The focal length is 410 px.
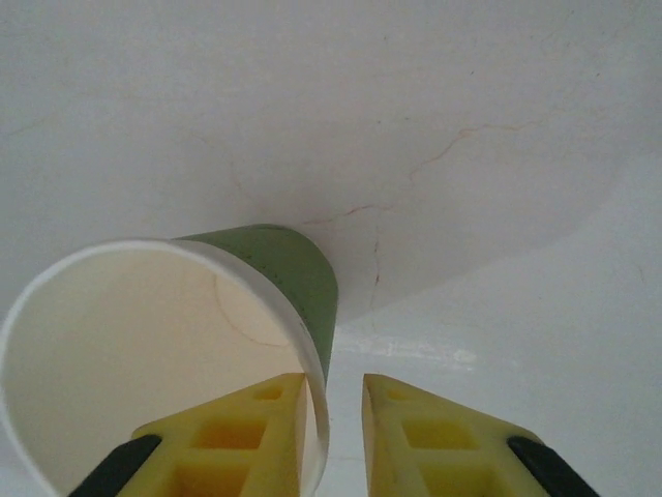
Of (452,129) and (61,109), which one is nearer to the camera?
(452,129)

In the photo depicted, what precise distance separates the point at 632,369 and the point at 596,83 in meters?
0.125

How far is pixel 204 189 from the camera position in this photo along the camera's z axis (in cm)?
20.3

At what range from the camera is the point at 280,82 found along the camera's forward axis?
184mm

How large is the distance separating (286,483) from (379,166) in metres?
0.143

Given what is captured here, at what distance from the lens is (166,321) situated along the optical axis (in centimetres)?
16.2

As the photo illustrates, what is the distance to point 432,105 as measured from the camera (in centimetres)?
17.4

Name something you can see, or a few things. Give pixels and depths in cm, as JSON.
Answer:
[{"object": "takeout coffee", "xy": [176, 342], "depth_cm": 16.5}]

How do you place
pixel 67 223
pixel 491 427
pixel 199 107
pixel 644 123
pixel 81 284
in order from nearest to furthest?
1. pixel 491 427
2. pixel 81 284
3. pixel 644 123
4. pixel 199 107
5. pixel 67 223

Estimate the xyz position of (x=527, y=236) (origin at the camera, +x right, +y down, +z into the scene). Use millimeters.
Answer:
(87, -5, 177)

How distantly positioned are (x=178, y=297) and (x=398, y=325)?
0.336ft

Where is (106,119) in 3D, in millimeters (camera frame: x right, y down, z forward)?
(-114, -66, 206)

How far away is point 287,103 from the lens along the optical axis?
186 millimetres

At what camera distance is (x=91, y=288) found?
0.388 feet

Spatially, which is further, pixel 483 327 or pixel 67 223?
pixel 67 223

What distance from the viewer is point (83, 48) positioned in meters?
0.200

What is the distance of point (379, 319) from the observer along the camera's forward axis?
7.83 inches

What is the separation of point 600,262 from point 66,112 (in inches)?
10.51
